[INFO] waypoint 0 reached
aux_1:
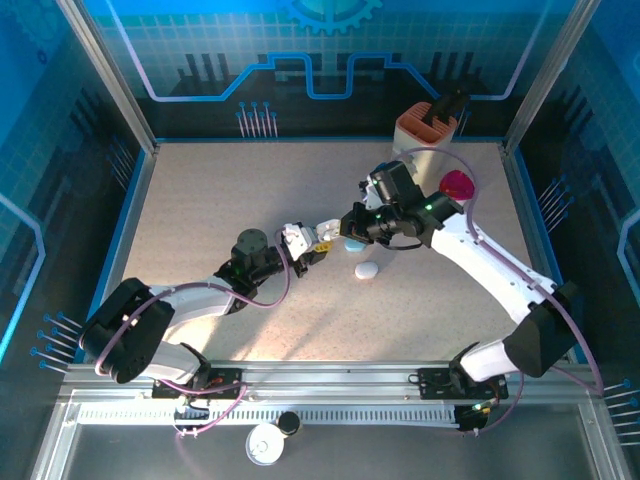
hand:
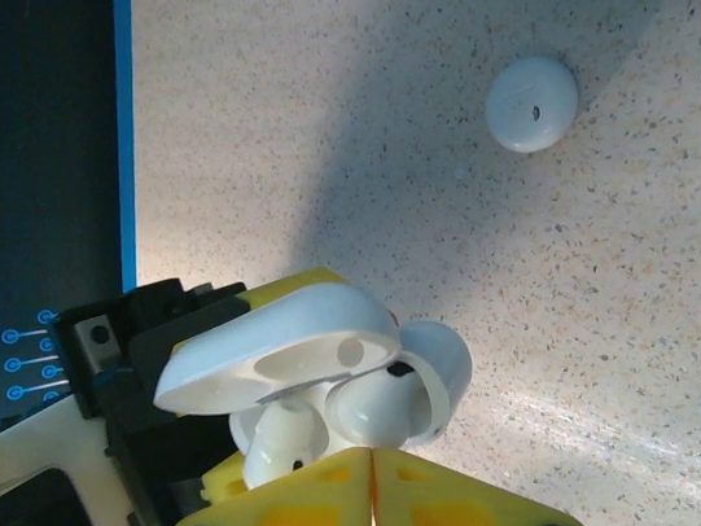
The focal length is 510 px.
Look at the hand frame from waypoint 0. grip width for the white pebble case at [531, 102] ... 4.8 centimeters
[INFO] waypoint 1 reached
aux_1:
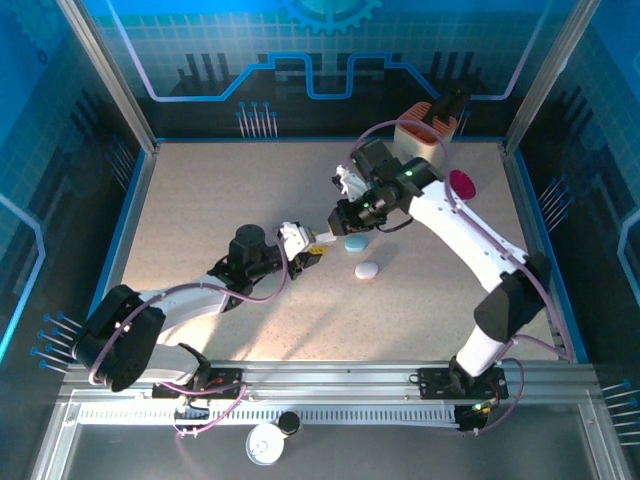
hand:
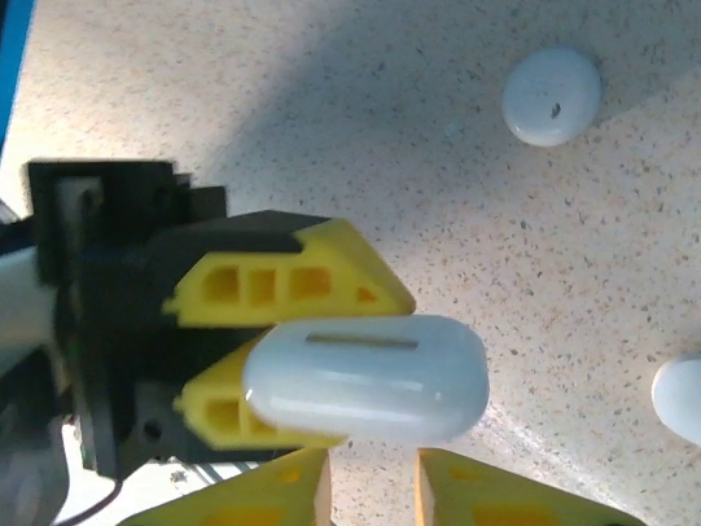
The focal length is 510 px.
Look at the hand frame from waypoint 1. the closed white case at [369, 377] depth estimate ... 11.3 centimeters
